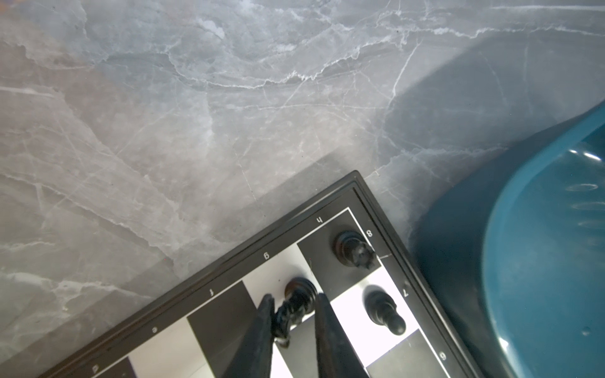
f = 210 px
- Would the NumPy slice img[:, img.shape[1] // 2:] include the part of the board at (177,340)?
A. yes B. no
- B.
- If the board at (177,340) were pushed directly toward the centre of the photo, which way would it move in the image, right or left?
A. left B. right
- B.
